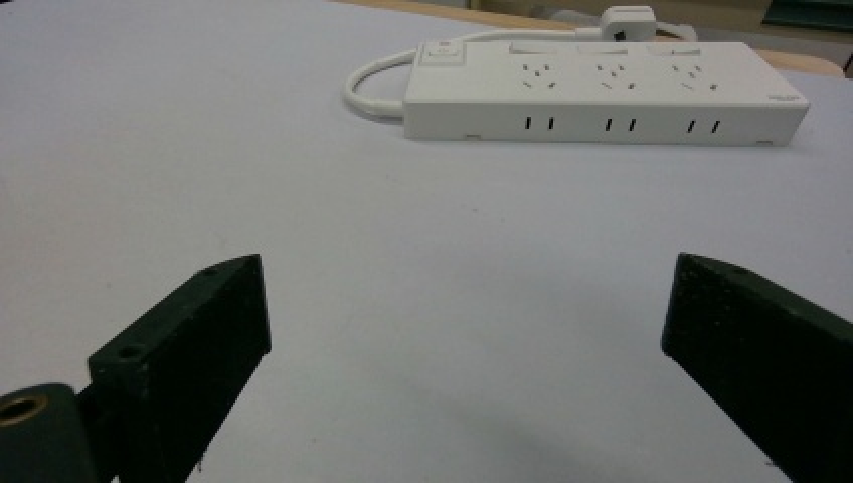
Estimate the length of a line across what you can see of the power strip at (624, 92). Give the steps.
Physical size ≈ 21.1 cm
Edge pixels: (407, 90), (799, 94)
Apparent size = √((799 - 407)² + (94 - 90)²) = 392 px
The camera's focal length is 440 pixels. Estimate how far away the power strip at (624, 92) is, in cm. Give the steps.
Distance from the camera = focal length · physical size / apparent size = 440 · 21.1 / 392 = 23.7 cm
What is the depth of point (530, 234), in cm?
19.7
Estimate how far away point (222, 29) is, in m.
0.41
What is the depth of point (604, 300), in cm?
16.8
